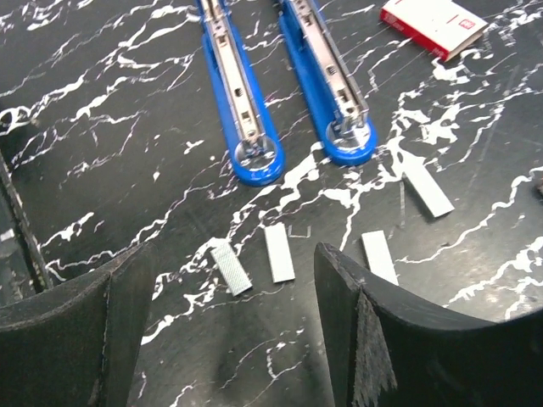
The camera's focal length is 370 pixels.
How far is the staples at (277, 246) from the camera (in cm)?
23.1
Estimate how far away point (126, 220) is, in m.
0.26
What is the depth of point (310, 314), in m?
0.21
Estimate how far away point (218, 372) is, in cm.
20.8
